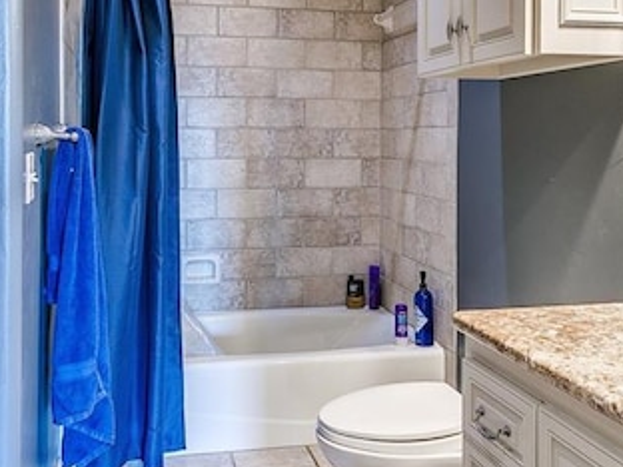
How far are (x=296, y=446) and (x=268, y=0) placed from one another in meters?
1.91

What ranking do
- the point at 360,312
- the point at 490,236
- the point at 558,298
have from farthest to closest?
the point at 360,312 → the point at 490,236 → the point at 558,298

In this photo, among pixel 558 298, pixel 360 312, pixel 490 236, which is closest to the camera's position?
pixel 558 298

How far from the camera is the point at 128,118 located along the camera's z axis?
118 inches

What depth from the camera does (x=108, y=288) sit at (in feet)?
9.74

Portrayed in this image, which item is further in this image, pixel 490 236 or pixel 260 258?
pixel 260 258

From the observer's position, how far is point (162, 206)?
3.03 metres

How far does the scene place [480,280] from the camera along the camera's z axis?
2.63m

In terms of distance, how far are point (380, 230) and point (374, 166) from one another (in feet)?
0.98

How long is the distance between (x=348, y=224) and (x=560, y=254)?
182 cm

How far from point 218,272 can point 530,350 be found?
8.40 ft

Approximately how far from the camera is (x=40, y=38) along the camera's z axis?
81.2 inches

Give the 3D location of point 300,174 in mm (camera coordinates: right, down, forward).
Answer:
(-46, -271, 3791)

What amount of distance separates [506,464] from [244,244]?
245cm

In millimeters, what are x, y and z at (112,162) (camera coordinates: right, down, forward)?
(-694, -253, 2978)

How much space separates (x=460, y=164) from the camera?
2.78 meters

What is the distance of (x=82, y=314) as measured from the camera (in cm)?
206

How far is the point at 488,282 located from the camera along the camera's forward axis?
8.41 feet

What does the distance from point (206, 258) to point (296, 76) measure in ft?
2.98

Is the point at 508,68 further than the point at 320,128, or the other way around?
the point at 320,128

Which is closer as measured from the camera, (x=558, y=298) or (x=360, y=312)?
(x=558, y=298)

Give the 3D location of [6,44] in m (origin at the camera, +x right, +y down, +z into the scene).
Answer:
(-0.56, -0.35, 1.58)

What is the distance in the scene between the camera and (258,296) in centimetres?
379
